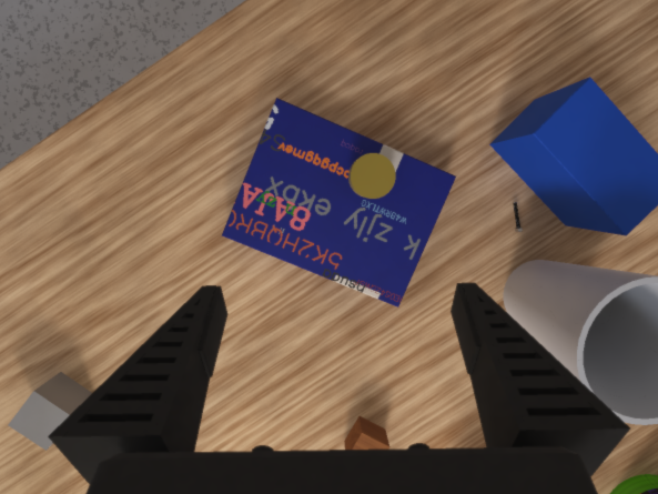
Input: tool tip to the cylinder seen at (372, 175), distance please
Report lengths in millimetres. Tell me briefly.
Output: I estimate 116 mm.
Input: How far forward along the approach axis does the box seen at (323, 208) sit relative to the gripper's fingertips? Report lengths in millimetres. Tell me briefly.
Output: Roughly 120 mm ahead of the tips.
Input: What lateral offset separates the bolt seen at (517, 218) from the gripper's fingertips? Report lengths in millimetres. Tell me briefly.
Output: Looks like 124 mm right.
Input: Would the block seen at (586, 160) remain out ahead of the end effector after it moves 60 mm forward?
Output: yes
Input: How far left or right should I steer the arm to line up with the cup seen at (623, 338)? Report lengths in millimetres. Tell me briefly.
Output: I'd say 168 mm right.
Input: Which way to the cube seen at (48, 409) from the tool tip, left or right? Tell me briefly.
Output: Looks like left.
